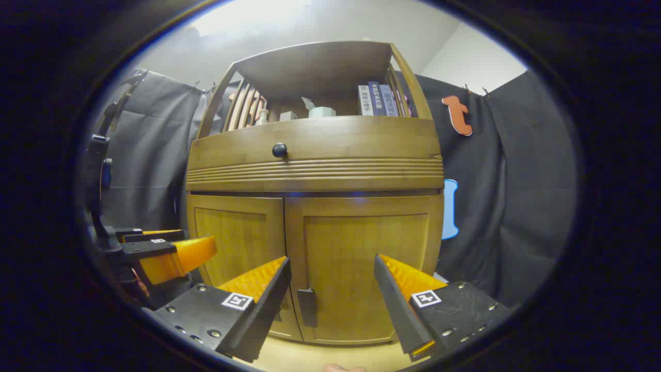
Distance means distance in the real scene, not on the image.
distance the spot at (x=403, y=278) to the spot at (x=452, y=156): 77.8cm.
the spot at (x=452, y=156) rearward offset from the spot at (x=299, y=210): 37.6cm.
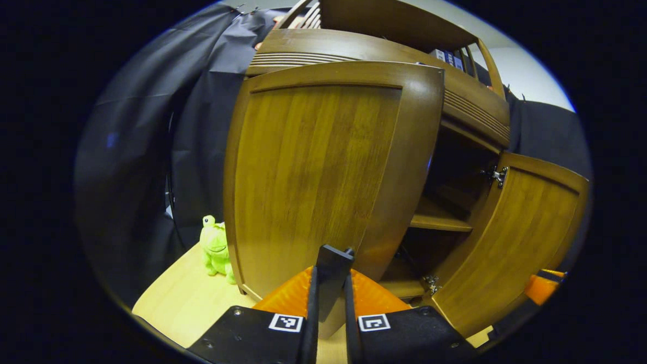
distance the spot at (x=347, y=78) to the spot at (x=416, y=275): 62.5cm.
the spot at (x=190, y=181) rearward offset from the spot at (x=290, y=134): 34.7cm.
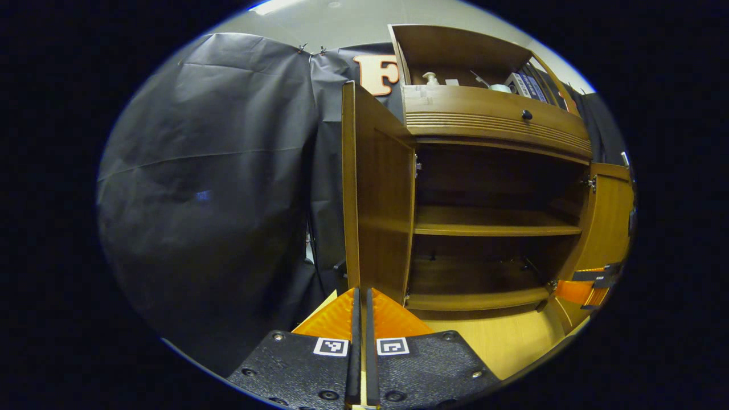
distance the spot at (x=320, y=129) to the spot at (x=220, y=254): 60.8cm.
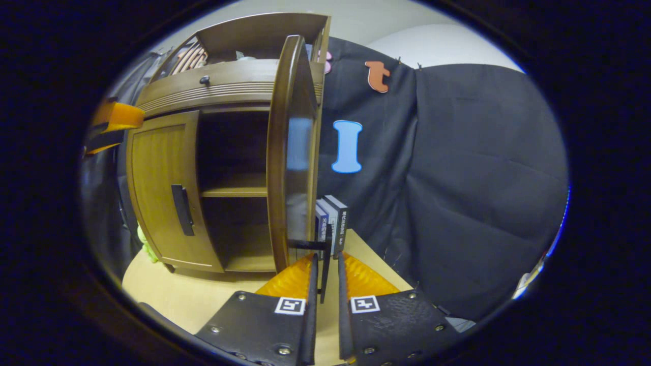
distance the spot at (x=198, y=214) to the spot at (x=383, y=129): 96.2cm.
